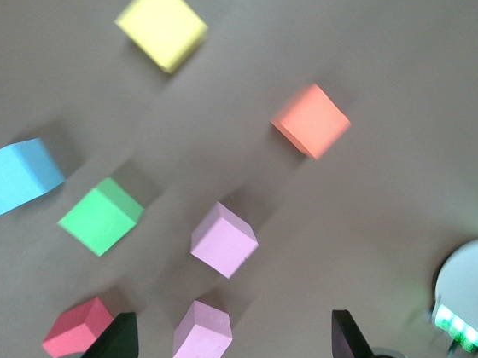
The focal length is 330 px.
move needed by the fingertips to reach the green block at <107, 212>, gripper frame
No need to be exact.
left 158 millimetres, up 17 millimetres, forward 218 millimetres
Is the purple block at <223, 239> left or right of the gripper, and by how much? No need to be exact.
left 27 millimetres
hmm, the pink block at <204, 332>... left of my hand or right?
left
What is the lateral distance, with direction, from the gripper tips to the light blue block at <20, 172>? No need to be exact.
left 240 millimetres
What forward advance puts the fingertips level with the purple block at <223, 239>? No need to be exact.
241 millimetres
What forward advance puts the fingertips level with the pink block at <204, 332>? No need to be exact.
258 millimetres
